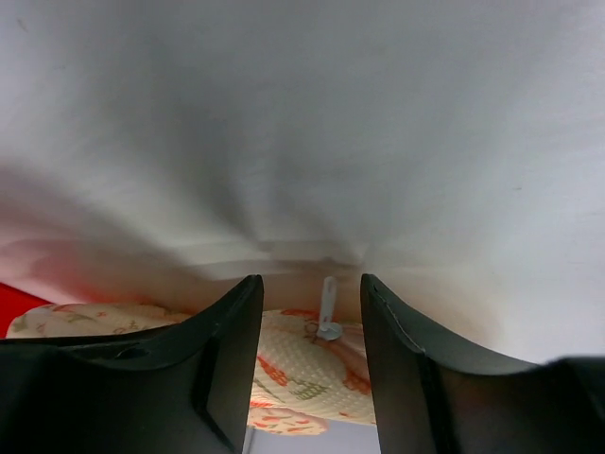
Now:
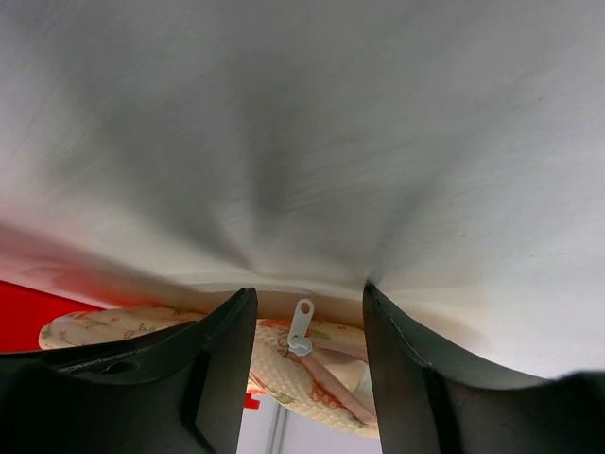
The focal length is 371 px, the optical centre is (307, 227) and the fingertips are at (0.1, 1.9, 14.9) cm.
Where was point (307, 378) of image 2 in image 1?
[340, 365]
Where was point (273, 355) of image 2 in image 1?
[300, 342]
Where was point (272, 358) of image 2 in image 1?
[299, 346]
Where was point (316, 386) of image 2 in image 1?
[350, 373]
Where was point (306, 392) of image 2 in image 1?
[340, 381]
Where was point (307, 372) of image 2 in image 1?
[339, 358]
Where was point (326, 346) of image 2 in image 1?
[355, 331]
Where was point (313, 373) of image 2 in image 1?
[345, 359]
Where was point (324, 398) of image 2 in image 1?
[361, 386]
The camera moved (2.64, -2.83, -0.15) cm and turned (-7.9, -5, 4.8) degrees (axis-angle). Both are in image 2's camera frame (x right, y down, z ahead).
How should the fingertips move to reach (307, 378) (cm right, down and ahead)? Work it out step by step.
Match in image 1: (340, 365)
Lens distortion: small
Corrected for the turn = (340, 365) rotated by (7.9, 5, -4.8) degrees = (380, 306)
Shift in x = 380 - 307 = 73 px
Pixels from centre = 380 - 307 = 73 px
Depth = (focal length * move right - pixels from centre * move ahead) / shift = (371 * 2.64 - 73 * (-0.15)) / 73 = (979.44 - (-10.95)) / 73 = 990.39 / 73 = 13.6 cm
Right of the camera = (x - centre x) * depth / focal length = (307 - 307) * 13.6 / 371 = 0.0 cm
Down from the camera = (y - centre y) * depth / focal length = (378 - 227) * 13.6 / 371 = 5.5 cm
Offset = (right, down, depth) - fingertips = (0.0, 5.5, 13.6) - (0.1, 1.9, 14.9) = (-0.1, 3.6, -1.3) cm
If I closed now, would that point be between the fingertips? maybe
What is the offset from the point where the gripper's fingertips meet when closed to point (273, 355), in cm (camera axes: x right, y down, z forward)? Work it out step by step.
Match in image 1: (300, 342)
Lens distortion: small
Corrected for the turn = (300, 342) rotated by (7.9, 5, -4.8) degrees = (339, 287)
Shift in y = 287 - 355 = -68 px
Pixels from centre = 287 - 227 = 60 px
Depth = (focal length * move down - pixels from centre * move ahead) / shift = (371 * (-2.83) - 60 * (-0.15)) / (-68) = (-1049.93 - (-9)) / (-68) = -1040.93 / (-68) = 15.3 cm
Right of the camera = (x - centre x) * depth / focal length = (273 - 307) * 15.3 / 371 = -1.4 cm
Down from the camera = (y - centre y) * depth / focal length = (355 - 227) * 15.3 / 371 = 5.3 cm
Offset = (right, down, depth) - fingertips = (-1.4, 5.3, 15.3) - (0.1, 1.9, 14.9) = (-1.5, 3.4, 0.4) cm
If I closed now, would that point be between the fingertips? no
